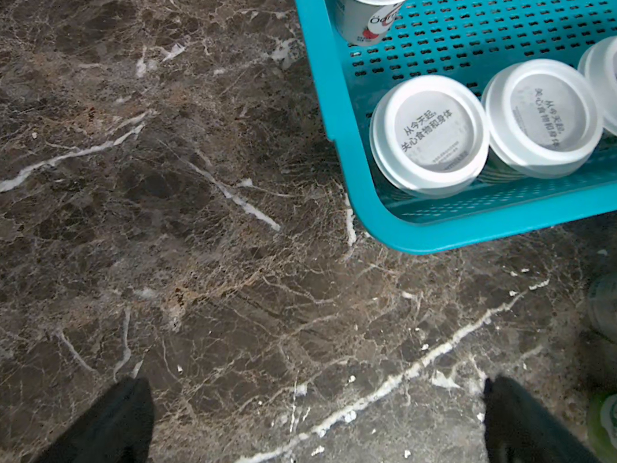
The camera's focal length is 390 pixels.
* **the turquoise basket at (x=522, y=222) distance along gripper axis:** 98 millimetres
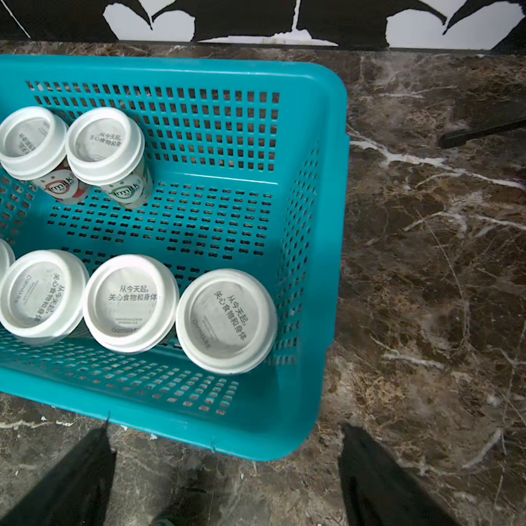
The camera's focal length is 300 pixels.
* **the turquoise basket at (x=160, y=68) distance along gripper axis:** 236 millimetres
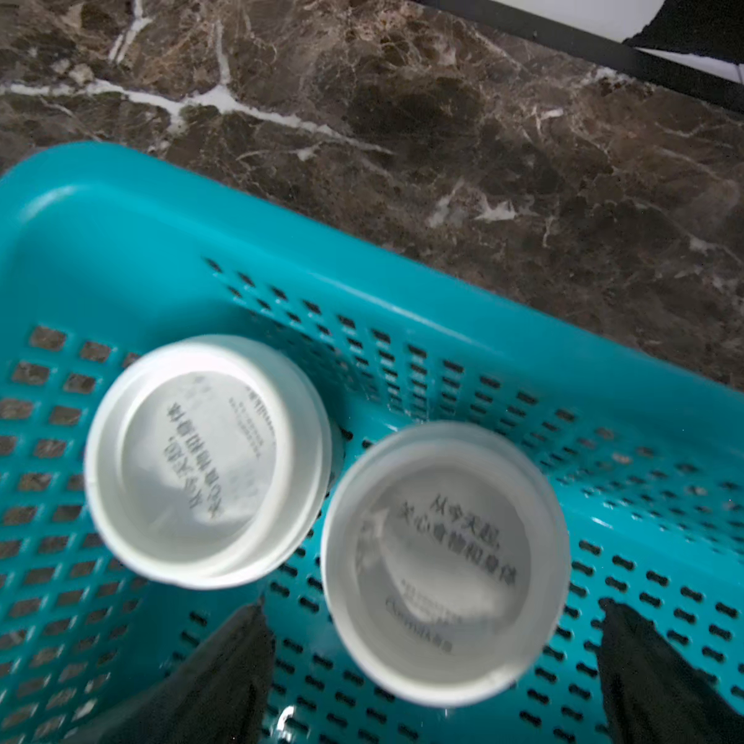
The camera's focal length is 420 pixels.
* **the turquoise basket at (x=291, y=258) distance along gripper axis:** 40 millimetres
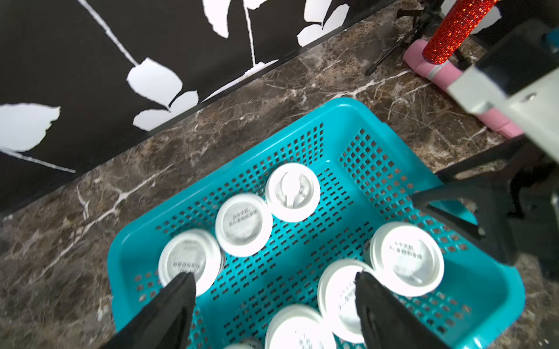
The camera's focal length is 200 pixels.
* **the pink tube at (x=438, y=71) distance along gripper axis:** 325 millimetres
